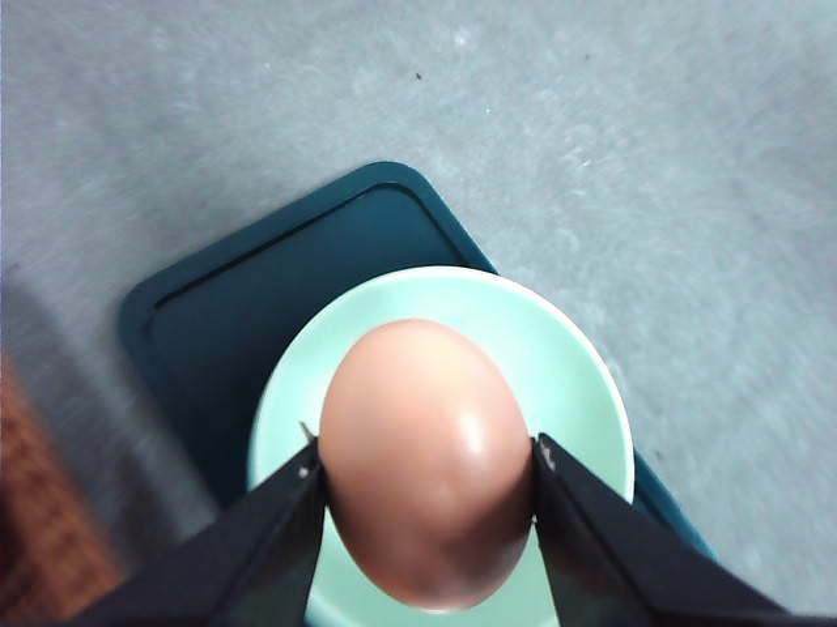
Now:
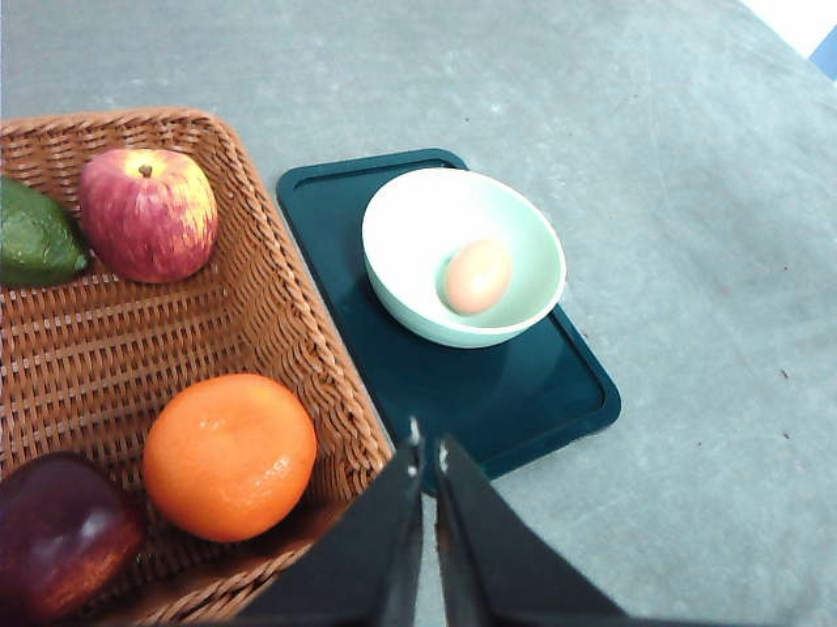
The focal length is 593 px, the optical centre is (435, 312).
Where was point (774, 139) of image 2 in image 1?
out of view
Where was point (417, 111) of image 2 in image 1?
[335, 85]
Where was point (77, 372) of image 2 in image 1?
out of view
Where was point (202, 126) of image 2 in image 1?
out of view
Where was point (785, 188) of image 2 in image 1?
out of view
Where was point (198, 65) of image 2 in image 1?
out of view
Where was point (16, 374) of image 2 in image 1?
out of view
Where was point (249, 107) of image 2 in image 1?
[47, 167]
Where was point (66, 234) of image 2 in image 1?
out of view
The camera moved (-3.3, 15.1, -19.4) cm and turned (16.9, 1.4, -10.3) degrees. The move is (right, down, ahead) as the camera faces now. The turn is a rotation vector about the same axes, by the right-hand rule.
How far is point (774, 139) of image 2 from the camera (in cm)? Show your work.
Match in image 1: out of view, so can't triangulate
Estimated depth: about 69.7 cm
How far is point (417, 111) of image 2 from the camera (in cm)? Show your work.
Match in image 1: (335, 85)
Lens distortion: small
With the camera's turn undone = (335, 85) rotated by (-16.9, -1.4, 10.3) degrees = (352, 255)
Disparity in y = 255 - 111 = 144 px
Pixels from centre = 255 - 312 = -57 px
Depth = (focal length * move down - pixels from centre * move ahead) / disparity = (593 * 15.1 - (-57) * (-19.4)) / 144 = (8954.3 - 1105.8) / 144 = 7848.5 / 144 = 54.5 cm
